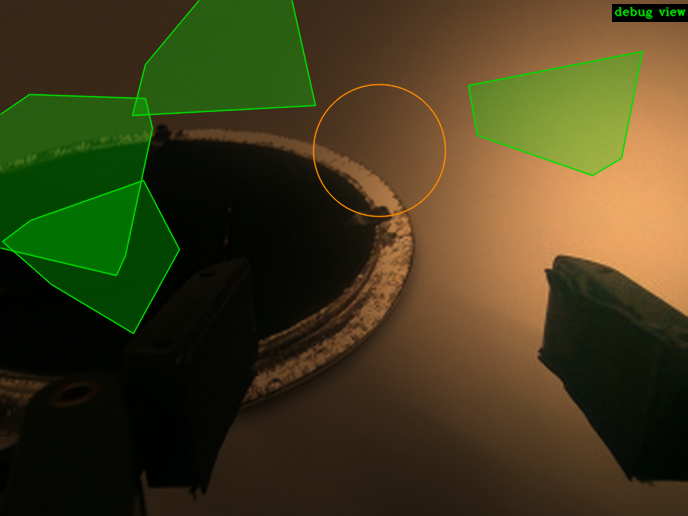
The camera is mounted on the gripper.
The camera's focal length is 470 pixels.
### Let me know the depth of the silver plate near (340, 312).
roughly 15.1 centimetres

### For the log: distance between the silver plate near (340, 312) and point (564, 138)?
roughly 14.1 centimetres

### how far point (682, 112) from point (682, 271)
roughly 11.2 centimetres

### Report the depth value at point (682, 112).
roughly 22.8 centimetres

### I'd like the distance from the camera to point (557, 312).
roughly 9.2 centimetres

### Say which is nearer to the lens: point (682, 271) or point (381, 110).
point (682, 271)

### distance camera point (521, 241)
roughly 17.2 centimetres

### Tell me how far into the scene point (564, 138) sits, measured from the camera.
roughly 21.3 centimetres

